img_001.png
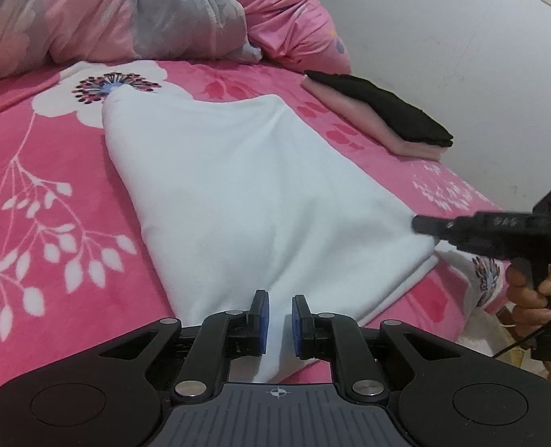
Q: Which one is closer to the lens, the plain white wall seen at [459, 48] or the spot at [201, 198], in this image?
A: The spot at [201, 198].
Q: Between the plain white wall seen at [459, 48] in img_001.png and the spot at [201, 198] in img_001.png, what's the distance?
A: 145.7 centimeters.
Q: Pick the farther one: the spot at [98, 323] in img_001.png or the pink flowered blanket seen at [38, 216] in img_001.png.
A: The pink flowered blanket seen at [38, 216] in img_001.png.
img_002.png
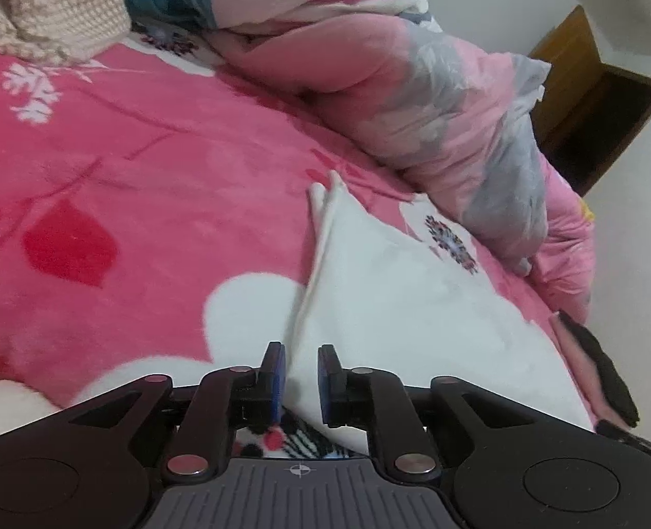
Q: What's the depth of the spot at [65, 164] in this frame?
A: 16.8 centimeters.
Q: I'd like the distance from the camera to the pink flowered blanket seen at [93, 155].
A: 19.0 centimeters.
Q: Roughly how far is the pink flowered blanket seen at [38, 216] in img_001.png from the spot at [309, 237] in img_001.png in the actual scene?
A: 19.7 centimeters.
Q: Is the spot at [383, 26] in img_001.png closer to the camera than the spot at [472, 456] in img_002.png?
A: No.
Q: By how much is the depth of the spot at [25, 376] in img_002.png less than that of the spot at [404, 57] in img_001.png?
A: 113.7 centimeters.
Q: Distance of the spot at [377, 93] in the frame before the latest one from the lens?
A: 54.3 centimeters.
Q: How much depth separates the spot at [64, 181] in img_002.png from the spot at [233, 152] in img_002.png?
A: 16.0 centimeters.
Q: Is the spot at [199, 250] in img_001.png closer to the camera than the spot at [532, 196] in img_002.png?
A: Yes.
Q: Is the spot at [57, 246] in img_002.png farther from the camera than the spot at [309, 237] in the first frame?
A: No.
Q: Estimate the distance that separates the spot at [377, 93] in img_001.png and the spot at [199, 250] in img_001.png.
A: 53.9 centimeters.
